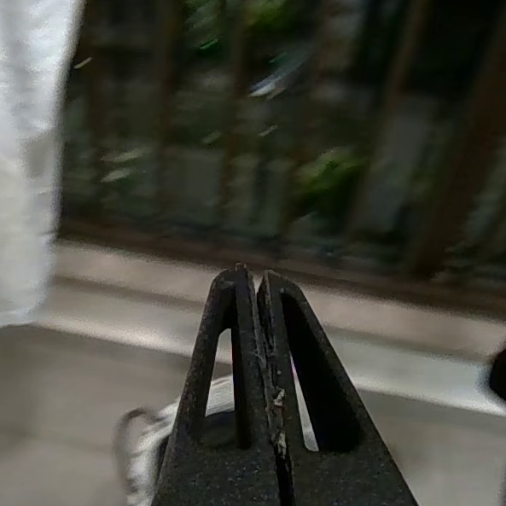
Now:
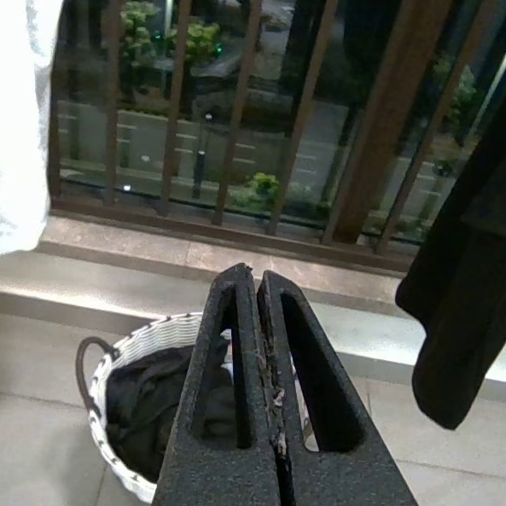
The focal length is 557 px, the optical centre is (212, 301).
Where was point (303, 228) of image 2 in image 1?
[375, 262]
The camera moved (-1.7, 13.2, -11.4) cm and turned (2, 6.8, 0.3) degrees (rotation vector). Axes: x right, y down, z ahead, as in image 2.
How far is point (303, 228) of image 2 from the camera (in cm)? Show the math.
Match in image 1: (375, 262)
Lens distortion: small
With the camera's turn undone = (375, 262) rotated by (-2, -6.8, -0.3) degrees = (305, 282)
Disparity in y = 282 − 228 = 54 px
Pixels from centre = 282 − 301 = -19 px
Depth = (focal length × move down − pixels from centre × move ahead) ÷ disparity = (557 × 13.2 − (-19) × (-11.4)) ÷ 54 = (7352.4 − 216.6) ÷ 54 = 7135.8 ÷ 54 = 132.1 cm
